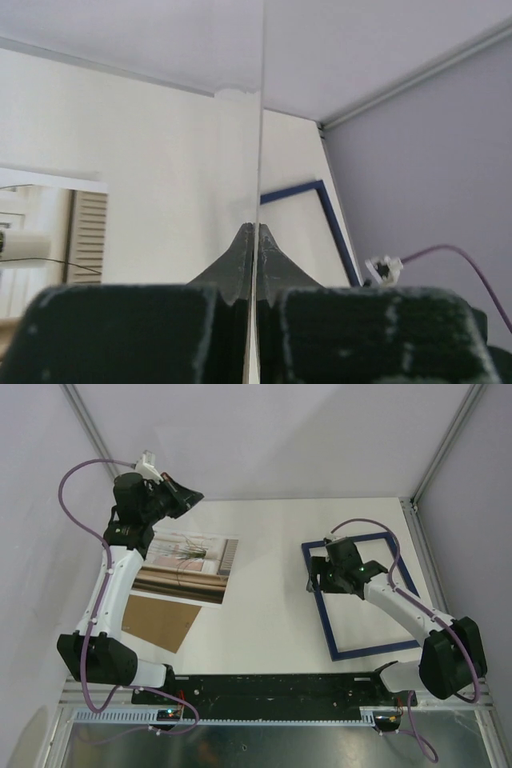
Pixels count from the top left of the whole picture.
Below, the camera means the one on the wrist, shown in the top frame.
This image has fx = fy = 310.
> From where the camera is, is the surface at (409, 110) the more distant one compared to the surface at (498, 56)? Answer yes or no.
yes
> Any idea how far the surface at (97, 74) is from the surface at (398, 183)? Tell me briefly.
782 mm or so.
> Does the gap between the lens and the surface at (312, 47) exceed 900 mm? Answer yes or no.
no
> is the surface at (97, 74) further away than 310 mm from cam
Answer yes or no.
yes
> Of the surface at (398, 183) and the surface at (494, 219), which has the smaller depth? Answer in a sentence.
It's the surface at (494, 219).
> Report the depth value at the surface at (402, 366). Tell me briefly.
29 mm, roughly.
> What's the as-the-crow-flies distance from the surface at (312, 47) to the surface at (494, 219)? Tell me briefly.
roughly 585 mm
